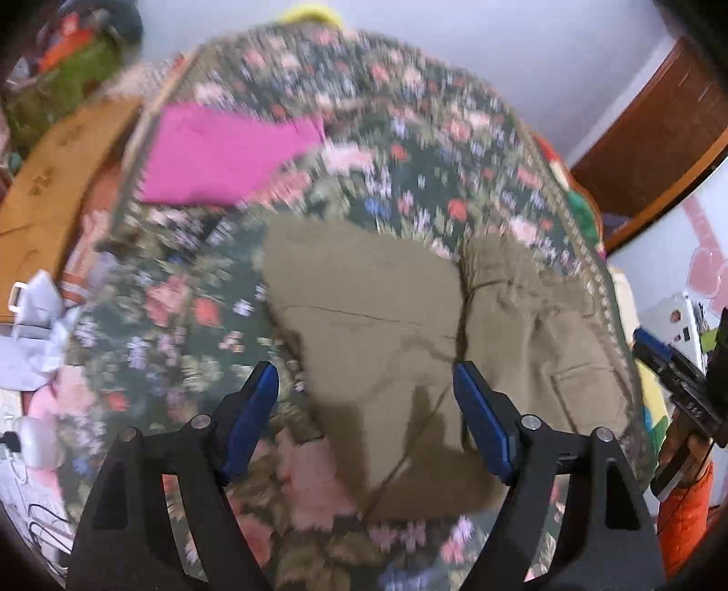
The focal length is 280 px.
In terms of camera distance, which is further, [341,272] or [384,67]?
[384,67]

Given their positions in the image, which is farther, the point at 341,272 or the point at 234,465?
the point at 341,272

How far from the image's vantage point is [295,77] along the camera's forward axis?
1.307 feet

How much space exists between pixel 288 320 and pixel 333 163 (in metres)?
0.173

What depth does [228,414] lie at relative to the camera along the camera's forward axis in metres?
0.073

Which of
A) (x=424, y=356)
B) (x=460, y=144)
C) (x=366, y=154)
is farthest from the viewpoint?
(x=460, y=144)

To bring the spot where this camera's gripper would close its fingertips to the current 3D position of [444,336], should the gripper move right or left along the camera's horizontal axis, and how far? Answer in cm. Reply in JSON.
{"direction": "right", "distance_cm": 4.9}

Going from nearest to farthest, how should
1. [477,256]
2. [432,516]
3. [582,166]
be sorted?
[432,516]
[477,256]
[582,166]

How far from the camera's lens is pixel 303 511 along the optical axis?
109mm

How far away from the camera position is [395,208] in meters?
0.254

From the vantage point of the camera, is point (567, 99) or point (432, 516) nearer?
point (432, 516)

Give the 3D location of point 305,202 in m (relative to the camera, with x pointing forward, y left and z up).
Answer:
(0.225, 0.050, 0.078)

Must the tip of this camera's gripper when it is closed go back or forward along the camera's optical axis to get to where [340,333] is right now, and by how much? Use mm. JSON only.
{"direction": "forward", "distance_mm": 21}

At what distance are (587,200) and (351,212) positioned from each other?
50.5cm

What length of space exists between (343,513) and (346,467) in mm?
27

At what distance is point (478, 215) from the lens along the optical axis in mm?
299

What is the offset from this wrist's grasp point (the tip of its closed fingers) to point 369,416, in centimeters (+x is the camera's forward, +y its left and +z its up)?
(0.2, -0.2, -2.7)

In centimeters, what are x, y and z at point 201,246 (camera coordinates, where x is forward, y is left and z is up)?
(26.8, 18.1, 5.2)

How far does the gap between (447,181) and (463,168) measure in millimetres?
53

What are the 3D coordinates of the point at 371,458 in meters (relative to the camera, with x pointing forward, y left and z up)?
(0.121, -0.003, -0.081)

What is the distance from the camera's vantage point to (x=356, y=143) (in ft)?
0.871

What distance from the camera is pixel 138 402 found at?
0.167 m

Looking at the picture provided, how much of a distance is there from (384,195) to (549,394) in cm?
21.7

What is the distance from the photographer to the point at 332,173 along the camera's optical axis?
9.52 inches

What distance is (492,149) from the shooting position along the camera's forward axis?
0.420 m

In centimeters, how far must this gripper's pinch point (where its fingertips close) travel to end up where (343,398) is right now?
2.2

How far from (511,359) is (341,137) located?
0.878 feet
